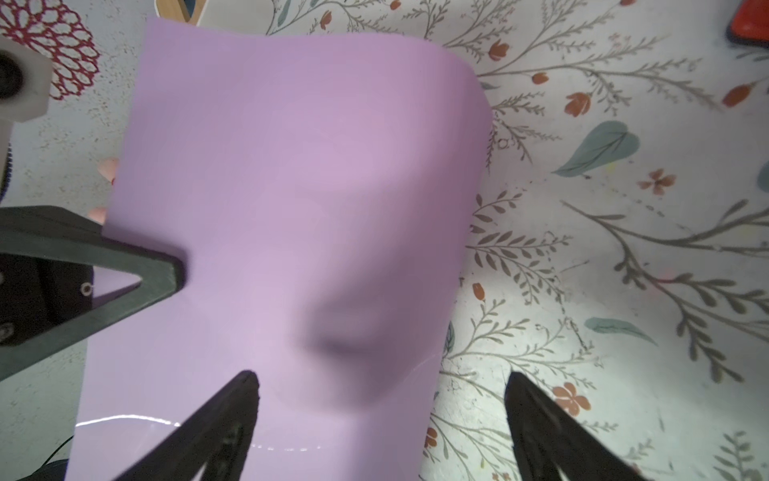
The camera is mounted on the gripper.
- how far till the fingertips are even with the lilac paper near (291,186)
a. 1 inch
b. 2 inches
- b
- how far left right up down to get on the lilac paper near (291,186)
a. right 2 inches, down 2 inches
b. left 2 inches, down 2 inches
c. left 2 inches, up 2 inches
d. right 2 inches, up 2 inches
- c
